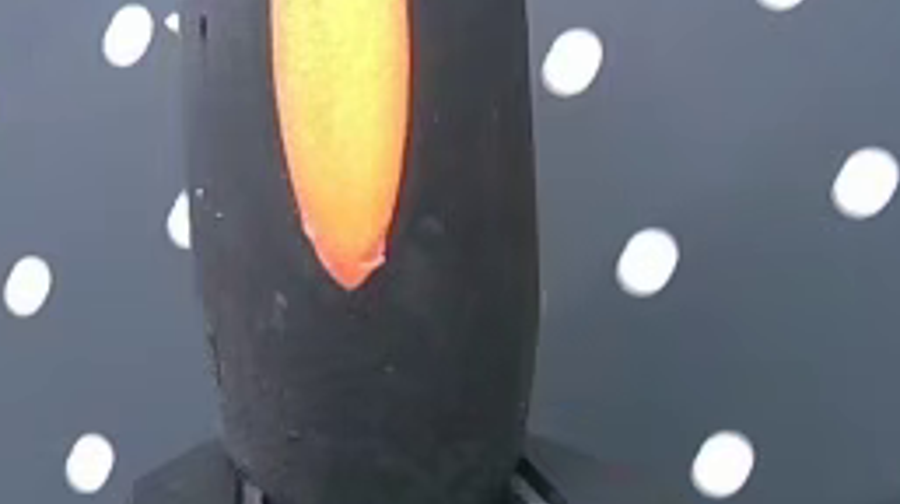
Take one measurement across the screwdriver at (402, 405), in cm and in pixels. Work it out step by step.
Real size ≈ 1.9 cm
Edges: (222, 414), (526, 400)
Size in pixels = sqrt((526 - 222)^2 + (414 - 400)^2) = 304 px
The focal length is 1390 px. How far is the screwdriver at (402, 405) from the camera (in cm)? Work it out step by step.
Distance = focal length * real size / size in pixels = 1390 * 1.9 / 304 = 8.7 cm
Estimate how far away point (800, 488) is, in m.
0.149
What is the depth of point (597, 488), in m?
0.082
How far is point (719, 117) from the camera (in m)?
0.149
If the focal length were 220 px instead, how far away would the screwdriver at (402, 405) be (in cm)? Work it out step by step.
Distance = focal length * real size / size in pixels = 220 * 1.9 / 304 = 1.4 cm
